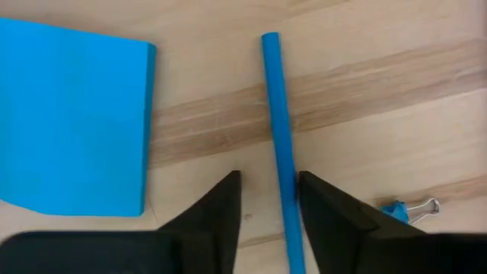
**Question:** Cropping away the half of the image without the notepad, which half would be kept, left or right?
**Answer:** Left.

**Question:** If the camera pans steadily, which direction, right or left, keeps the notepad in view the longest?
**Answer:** Left.

